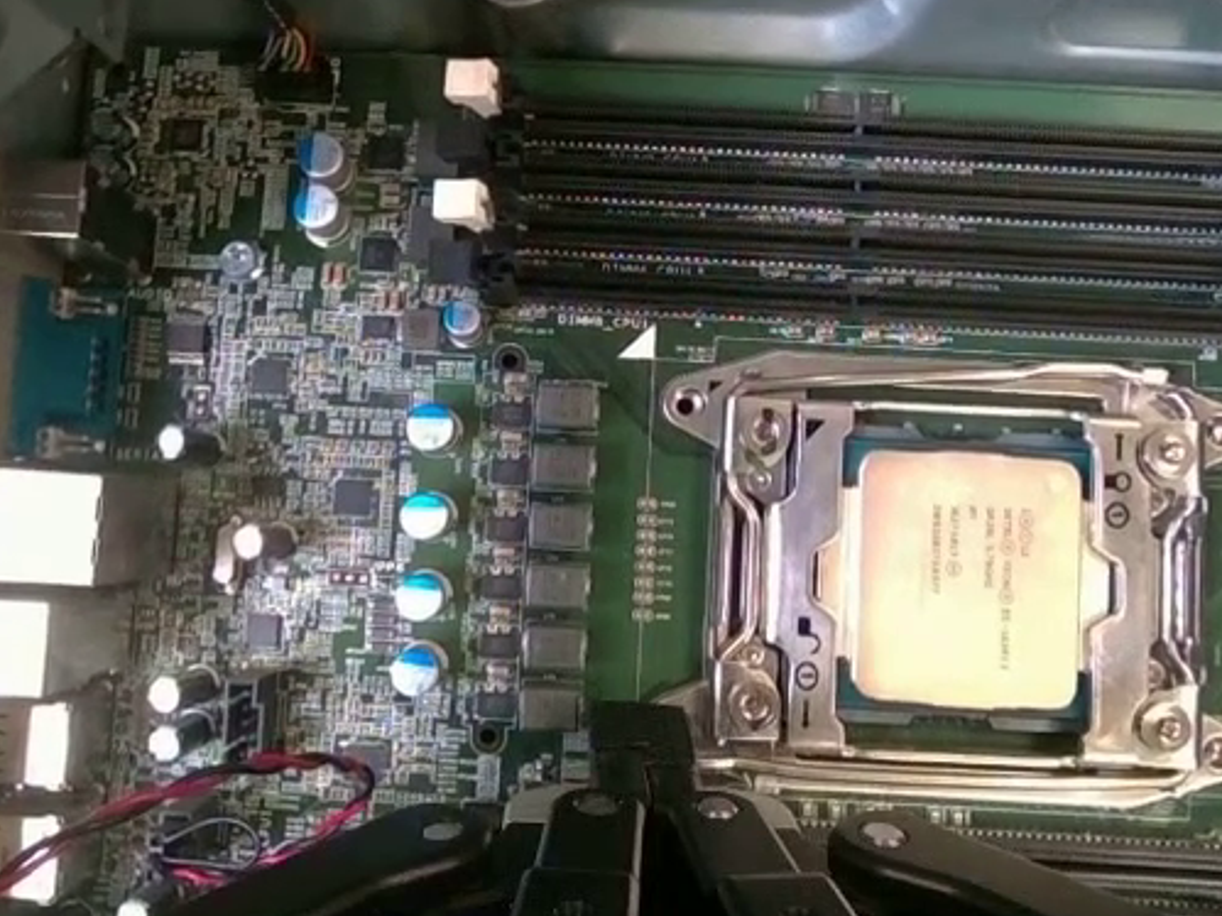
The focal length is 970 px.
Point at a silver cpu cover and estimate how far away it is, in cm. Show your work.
Position in the image: (961, 547)
Endpoints: (715, 571), (1202, 589)
Size in pixels = sqrt((1202 - 715)^2 + (589 - 571)^2) = 487 px
Real size: about 8.2 cm
Depth = focal length * real size / size in pixels = 970 * 8.2 / 487 = 16.3 cm
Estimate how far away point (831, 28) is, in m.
0.17
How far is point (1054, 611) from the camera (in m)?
0.16
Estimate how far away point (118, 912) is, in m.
0.16
